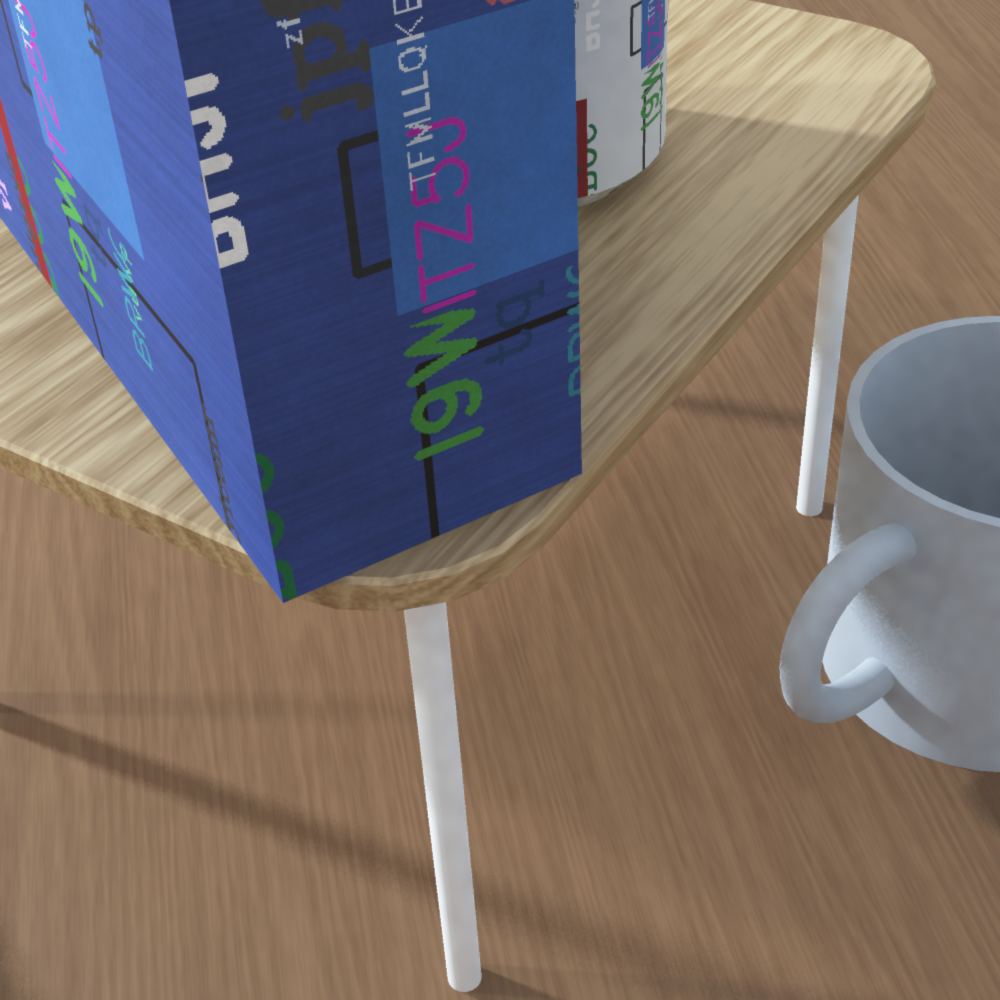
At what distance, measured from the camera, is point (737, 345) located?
0.566m

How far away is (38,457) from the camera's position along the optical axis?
294 millimetres

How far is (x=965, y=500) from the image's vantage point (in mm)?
466

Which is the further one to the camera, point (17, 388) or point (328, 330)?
point (17, 388)

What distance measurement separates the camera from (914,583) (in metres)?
0.388

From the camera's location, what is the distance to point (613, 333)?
0.316m

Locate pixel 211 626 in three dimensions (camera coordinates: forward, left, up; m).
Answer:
(0.470, 0.086, -0.038)

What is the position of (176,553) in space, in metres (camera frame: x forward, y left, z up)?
(0.495, 0.101, -0.017)

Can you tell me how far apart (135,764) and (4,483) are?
5.48 inches

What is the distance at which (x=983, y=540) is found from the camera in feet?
1.205

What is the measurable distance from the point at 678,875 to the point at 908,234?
1.047 ft

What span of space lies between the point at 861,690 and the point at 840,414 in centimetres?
15.0

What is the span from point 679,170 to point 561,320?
12.0 centimetres

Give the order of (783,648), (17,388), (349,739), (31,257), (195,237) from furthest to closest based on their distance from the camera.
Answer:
1. (349,739)
2. (783,648)
3. (31,257)
4. (17,388)
5. (195,237)

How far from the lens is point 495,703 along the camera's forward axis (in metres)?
0.442

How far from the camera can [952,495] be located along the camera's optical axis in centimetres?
46.4

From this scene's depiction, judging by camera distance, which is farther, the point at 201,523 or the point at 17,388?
the point at 17,388

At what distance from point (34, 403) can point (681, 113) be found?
6.82 inches

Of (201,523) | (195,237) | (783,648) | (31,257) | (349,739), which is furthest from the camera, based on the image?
(349,739)

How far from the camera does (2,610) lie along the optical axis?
47.9cm

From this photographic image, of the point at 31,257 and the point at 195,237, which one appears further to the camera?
the point at 31,257

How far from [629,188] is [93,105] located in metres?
0.147

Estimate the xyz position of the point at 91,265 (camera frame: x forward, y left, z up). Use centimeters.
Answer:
(29.2, 7.6, 4.3)
